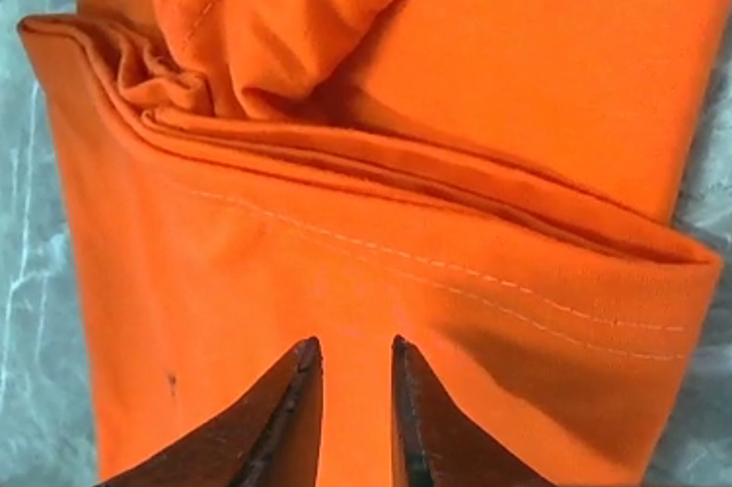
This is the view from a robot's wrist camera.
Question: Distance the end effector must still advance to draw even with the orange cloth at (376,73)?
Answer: ~2.1 inches

